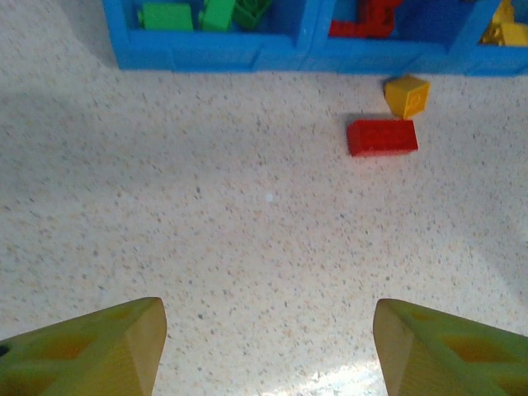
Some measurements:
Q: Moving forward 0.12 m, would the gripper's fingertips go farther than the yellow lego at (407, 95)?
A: No.
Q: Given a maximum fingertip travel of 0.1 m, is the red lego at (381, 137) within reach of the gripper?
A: No.
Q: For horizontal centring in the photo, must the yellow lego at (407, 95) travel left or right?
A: Left.
